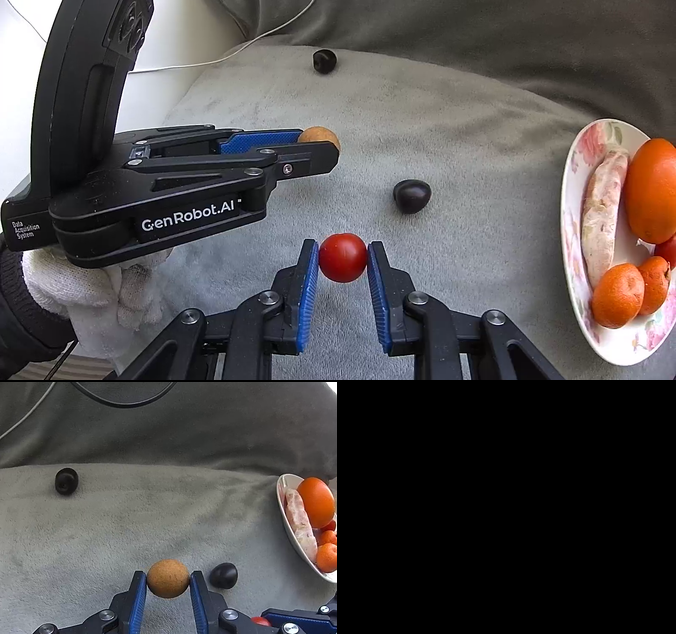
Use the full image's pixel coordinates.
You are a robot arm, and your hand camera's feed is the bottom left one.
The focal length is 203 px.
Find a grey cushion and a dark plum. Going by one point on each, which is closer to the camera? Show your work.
Grey cushion: at (140, 431), depth ≈ 21.6 cm
Dark plum: at (223, 575), depth ≈ 16.1 cm
Depths: 16.1 < 21.6
Closer: dark plum
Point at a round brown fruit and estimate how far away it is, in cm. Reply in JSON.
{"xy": [168, 578], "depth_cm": 11.5}
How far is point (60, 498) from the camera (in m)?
0.166
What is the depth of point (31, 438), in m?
0.178
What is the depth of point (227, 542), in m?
0.199
